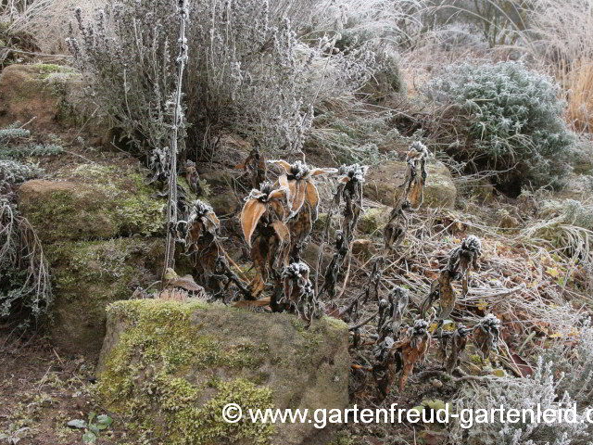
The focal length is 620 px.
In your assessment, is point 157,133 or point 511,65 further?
point 511,65

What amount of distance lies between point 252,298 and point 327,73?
95.9 inches

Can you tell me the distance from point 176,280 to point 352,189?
2.53 ft

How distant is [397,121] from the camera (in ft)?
16.5

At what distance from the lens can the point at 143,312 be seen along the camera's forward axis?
221cm

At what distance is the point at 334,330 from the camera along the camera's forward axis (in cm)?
217

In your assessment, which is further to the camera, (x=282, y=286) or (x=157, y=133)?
(x=157, y=133)

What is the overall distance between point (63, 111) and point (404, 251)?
1.96 metres

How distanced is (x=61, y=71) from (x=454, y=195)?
8.11ft

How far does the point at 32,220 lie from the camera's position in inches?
102

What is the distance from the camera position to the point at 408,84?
245 inches

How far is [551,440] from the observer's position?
80.3 inches

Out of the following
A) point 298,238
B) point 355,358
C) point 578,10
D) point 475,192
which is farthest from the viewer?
point 578,10

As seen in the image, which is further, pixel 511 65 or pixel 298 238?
pixel 511 65

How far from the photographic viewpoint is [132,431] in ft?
6.73

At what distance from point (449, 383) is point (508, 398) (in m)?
0.32

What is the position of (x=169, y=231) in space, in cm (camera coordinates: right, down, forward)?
(-50, 3, 242)

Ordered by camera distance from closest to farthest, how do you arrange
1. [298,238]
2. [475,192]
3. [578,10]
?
[298,238] → [475,192] → [578,10]

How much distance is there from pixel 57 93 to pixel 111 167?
27.8 inches

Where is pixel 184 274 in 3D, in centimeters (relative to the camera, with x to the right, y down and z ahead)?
(-50, 24, 279)

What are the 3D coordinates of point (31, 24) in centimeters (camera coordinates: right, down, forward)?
(-189, -141, 443)

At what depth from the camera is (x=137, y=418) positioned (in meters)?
2.08

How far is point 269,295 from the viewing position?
2379mm
